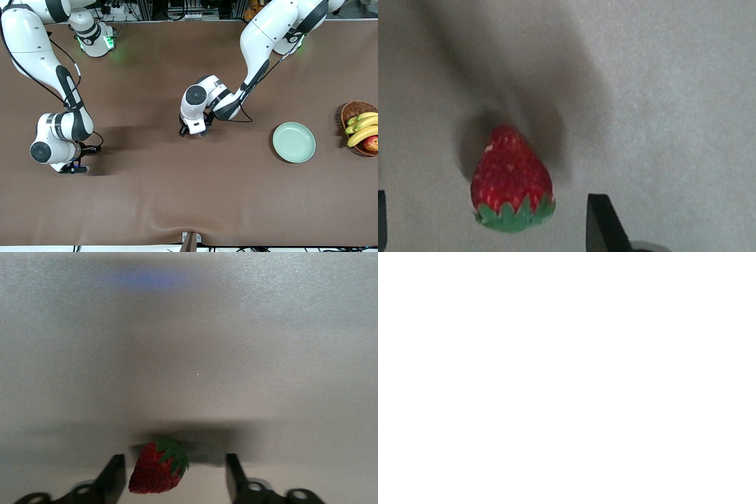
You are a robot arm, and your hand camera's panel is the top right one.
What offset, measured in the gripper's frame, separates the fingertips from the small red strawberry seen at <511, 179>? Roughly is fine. 0.01 meters to the right, 0.02 meters up and 0.01 meters back
